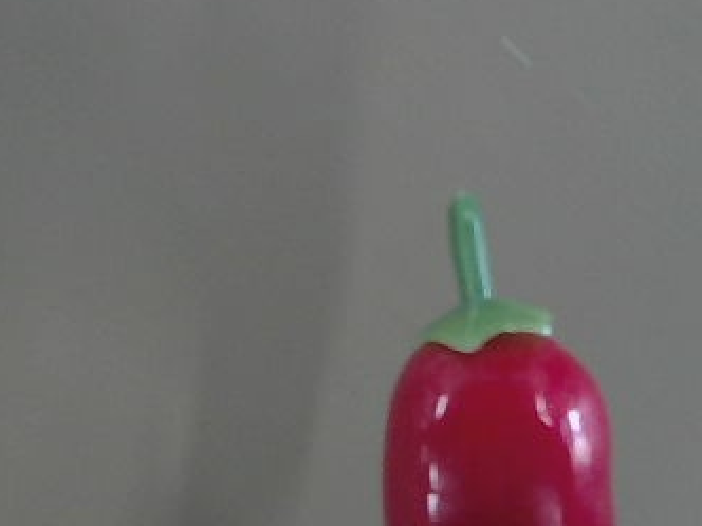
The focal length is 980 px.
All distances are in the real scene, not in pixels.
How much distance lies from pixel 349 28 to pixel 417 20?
0.063ft

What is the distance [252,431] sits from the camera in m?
0.267

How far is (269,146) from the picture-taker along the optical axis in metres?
0.273

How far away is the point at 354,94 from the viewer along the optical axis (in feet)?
0.896

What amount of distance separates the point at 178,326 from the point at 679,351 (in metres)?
0.136

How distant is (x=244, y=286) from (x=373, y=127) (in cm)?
5.6

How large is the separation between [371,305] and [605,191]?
0.237 ft

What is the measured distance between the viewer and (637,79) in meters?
0.270

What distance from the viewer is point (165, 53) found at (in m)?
0.276

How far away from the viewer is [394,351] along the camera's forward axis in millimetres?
267

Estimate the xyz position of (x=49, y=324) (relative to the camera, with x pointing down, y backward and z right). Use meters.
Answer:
(0.016, -0.271, -0.080)

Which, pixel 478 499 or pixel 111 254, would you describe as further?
pixel 111 254

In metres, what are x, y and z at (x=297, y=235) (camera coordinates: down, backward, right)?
(-0.008, -0.271, -0.015)

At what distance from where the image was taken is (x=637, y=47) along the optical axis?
0.271 metres

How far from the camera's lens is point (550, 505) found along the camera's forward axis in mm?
133

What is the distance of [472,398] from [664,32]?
0.562 feet

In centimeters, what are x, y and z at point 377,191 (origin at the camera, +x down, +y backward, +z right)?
(-2.0, -27.1, 0.7)

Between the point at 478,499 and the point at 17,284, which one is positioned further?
the point at 17,284

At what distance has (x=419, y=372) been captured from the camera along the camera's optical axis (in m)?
0.149

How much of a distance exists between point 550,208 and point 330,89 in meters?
0.069

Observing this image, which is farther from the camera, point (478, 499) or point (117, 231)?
point (117, 231)
